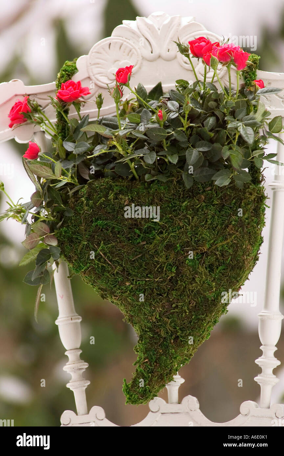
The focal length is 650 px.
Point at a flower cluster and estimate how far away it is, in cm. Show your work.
Location: (218, 52)
Endpoints: (189, 44), (247, 59)
Apparent size = sqrt((247 - 189)^2 + (59 - 44)^2) = 60 px
Physical size: about 7.8 cm
Distance = focal length * physical size / apparent size = 650 * 7.8 / 60 = 84.5 cm
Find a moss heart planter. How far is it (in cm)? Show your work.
Location: (164, 261)
Endpoints: (138, 402), (180, 179)
Apparent size = sqrt((180 - 138)^2 + (402 - 179)^2) = 227 px
Physical size: about 30.6 cm
Distance = focal length * physical size / apparent size = 650 * 30.6 / 227 = 87.6 cm
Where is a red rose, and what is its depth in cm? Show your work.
Location: (71, 91)
Endpoints: (56, 94), (88, 88)
Apparent size = sqrt((88 - 56)^2 + (94 - 88)^2) = 33 px
Physical size: about 4.5 cm
Distance = focal length * physical size / apparent size = 650 * 4.5 / 33 = 88.6 cm
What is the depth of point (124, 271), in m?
0.88
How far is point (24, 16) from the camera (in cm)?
127.4
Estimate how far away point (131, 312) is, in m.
0.90
